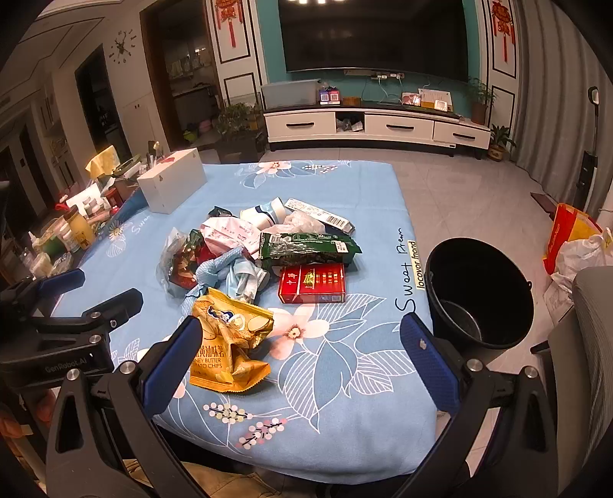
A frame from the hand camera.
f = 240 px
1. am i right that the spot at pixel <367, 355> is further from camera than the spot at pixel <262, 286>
no
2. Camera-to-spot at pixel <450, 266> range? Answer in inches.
15.3 in
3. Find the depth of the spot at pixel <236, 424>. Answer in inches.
8.0 in
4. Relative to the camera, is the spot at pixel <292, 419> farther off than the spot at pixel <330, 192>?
no
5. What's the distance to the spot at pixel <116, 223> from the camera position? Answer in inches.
21.2 in
